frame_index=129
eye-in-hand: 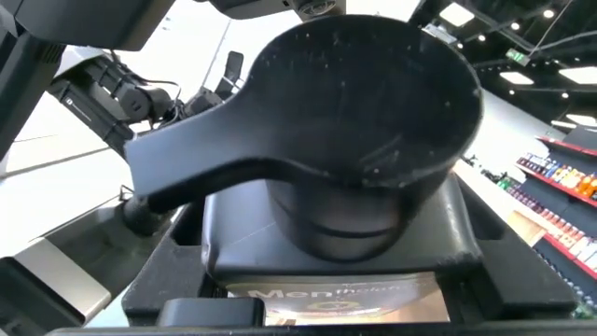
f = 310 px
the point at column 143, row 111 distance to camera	51.3 centimetres
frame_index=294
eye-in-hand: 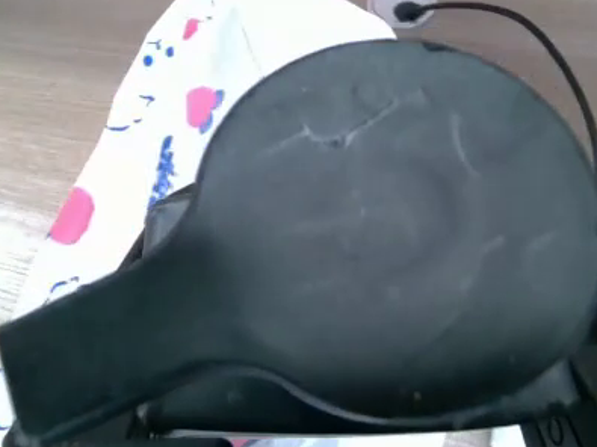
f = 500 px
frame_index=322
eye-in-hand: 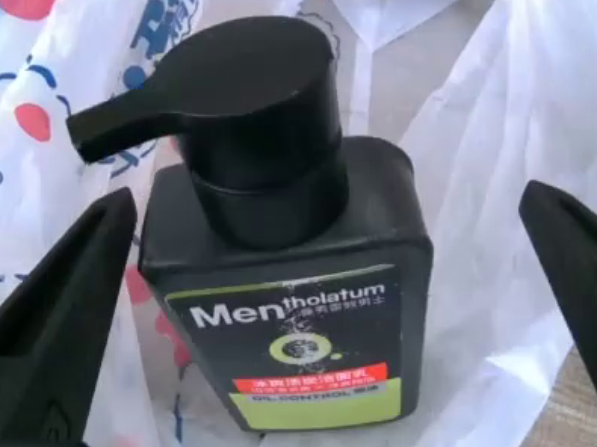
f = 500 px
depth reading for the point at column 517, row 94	20.4 centimetres
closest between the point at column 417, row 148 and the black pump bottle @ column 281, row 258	the black pump bottle @ column 281, row 258
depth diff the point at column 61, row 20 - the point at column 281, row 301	2.9 centimetres
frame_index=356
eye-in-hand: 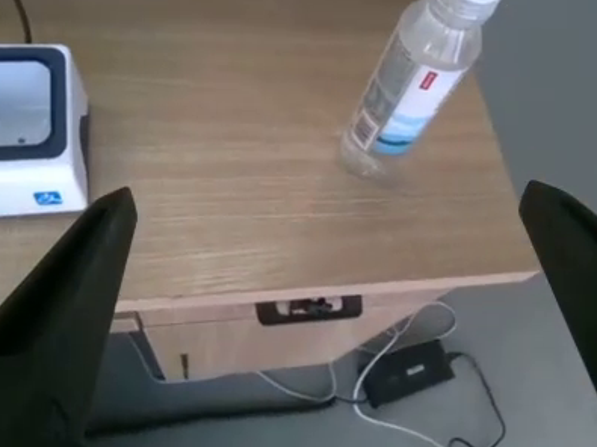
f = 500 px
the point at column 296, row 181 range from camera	39.8 centimetres
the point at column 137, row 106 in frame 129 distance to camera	51.4 centimetres
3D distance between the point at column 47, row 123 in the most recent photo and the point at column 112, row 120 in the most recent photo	7.0 centimetres
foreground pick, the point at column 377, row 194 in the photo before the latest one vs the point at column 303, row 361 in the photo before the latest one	the point at column 377, row 194 in the photo before the latest one
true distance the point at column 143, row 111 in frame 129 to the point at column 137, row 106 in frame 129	1.3 centimetres
